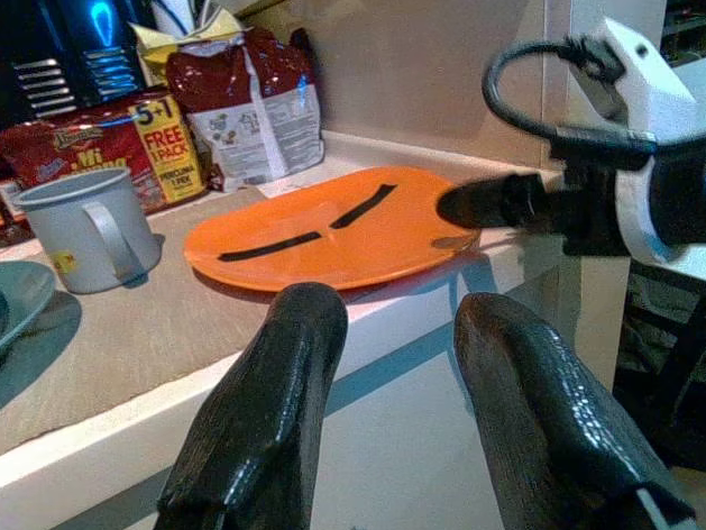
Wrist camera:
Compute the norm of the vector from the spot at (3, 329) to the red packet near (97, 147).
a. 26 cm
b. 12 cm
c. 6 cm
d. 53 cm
a.
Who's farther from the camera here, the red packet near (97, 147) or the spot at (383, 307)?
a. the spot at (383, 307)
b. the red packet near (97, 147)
b.
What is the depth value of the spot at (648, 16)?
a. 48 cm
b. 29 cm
b.
